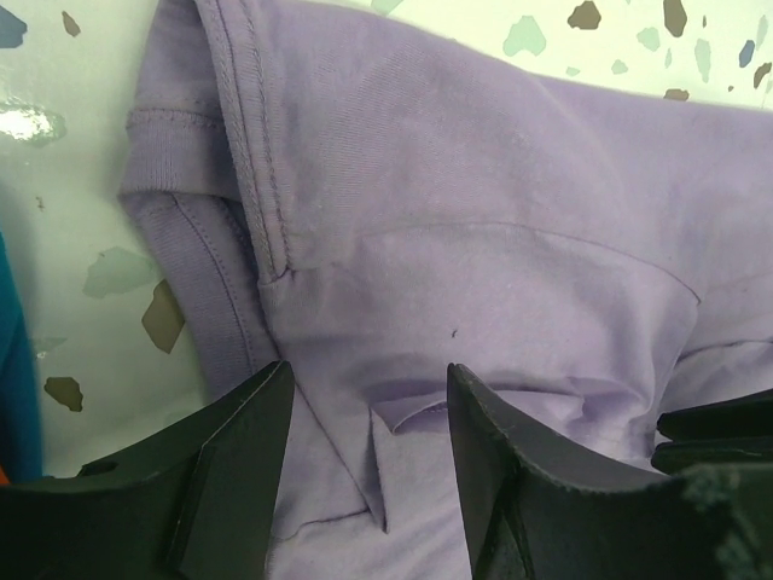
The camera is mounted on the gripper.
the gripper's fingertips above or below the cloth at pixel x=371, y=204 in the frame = below
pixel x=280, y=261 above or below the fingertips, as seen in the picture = above
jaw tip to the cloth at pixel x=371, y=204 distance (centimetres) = 5.2
